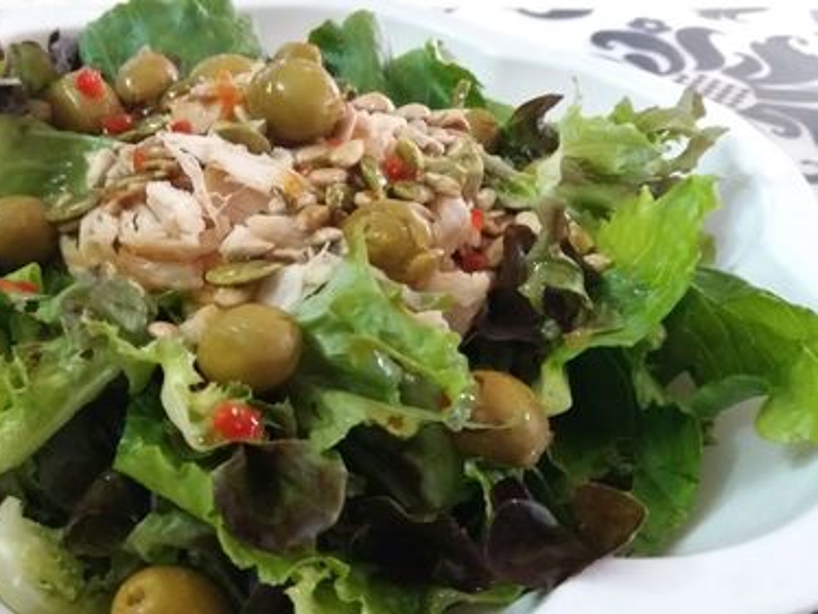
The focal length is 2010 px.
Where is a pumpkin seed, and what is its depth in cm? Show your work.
Position in the image: (241, 272)
Endpoints: (206, 278), (281, 265)
Size in pixels = √((281 − 206)² + (278 − 265)²) = 76 px
Physical size ≈ 1.4 cm
Depth = focal length × physical size / size in pixels = 2010 × 1.4 / 76 = 37.0 cm
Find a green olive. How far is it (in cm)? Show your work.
Position in the image: (250, 346)
Endpoints: (197, 352), (300, 341)
Size in pixels = √((300 − 197)² + (352 − 341)²) = 104 px
Physical size ≈ 1.8 cm
Depth = focal length × physical size / size in pixels = 2010 × 1.8 / 104 = 34.8 cm
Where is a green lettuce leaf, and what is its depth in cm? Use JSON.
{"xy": [12, 407], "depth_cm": 36.3}
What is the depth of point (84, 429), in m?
0.374
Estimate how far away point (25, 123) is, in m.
0.448
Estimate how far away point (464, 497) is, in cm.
36.4
